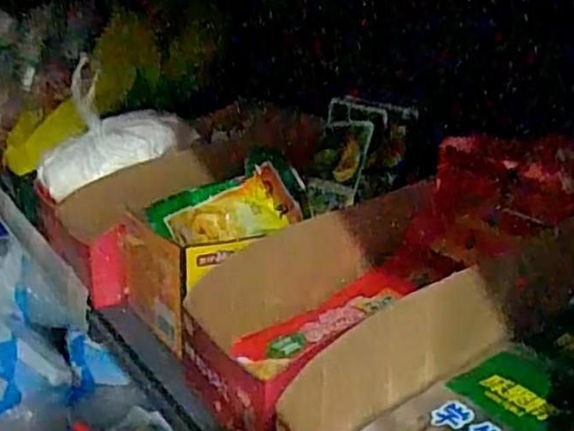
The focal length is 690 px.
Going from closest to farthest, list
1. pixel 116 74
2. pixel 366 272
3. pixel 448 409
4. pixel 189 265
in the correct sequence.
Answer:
pixel 448 409 → pixel 189 265 → pixel 366 272 → pixel 116 74

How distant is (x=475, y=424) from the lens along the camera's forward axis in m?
0.346

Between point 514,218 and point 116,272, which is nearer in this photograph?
point 514,218

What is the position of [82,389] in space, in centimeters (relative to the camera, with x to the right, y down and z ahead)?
(-24.3, 20.6, 81.2)

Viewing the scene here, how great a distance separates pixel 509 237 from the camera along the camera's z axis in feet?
1.523

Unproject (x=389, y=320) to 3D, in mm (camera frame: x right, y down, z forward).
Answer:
(53, 54, 353)

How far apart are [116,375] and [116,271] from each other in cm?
30.6

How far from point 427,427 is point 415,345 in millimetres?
42

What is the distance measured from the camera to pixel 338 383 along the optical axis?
13.55 inches

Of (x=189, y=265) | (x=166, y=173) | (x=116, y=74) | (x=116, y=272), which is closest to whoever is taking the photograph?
(x=189, y=265)

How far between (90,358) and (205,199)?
35.6cm

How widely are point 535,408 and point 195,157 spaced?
0.396m

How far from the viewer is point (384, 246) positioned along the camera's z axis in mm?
479

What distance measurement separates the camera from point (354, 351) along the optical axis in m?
0.347

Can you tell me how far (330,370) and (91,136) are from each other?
0.403 metres

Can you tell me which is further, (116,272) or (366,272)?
(116,272)

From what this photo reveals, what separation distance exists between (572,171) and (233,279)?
23.2 centimetres

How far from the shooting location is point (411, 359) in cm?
36.5

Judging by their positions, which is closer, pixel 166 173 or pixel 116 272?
pixel 116 272

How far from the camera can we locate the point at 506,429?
1.118 feet

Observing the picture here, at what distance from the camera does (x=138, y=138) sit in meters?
0.638

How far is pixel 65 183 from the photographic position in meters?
0.644

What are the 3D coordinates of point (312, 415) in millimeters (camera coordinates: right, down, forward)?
(13, 98, 337)
